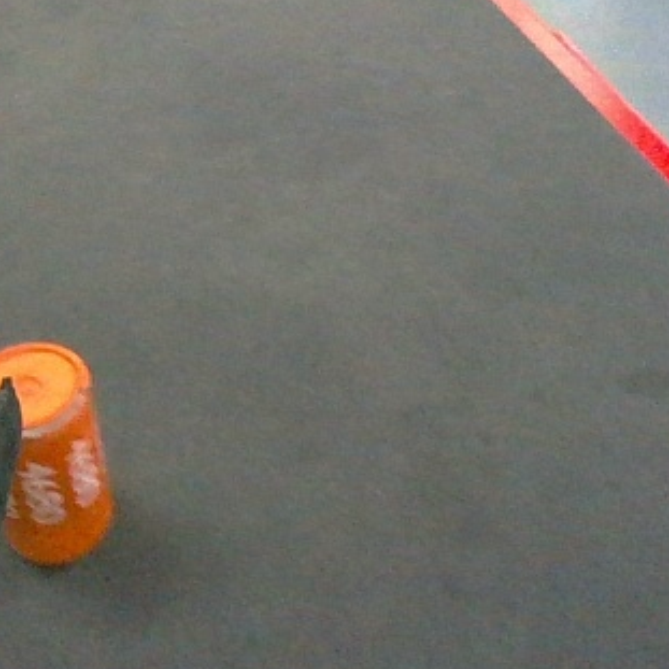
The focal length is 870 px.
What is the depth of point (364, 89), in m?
0.730
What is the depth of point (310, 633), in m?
0.326
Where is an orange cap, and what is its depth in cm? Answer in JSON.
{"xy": [46, 452], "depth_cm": 30.7}
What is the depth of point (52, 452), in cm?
30.9
